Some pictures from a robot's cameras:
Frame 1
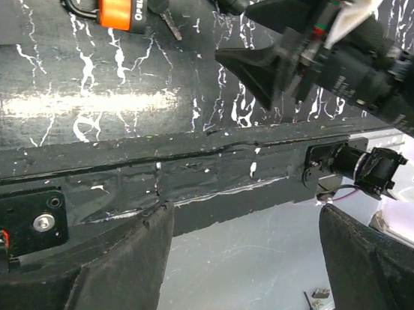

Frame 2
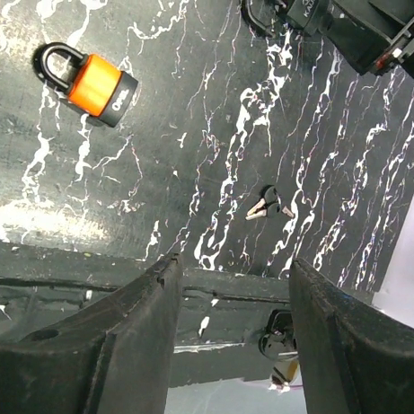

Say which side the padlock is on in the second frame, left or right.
left
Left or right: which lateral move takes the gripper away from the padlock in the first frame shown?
right
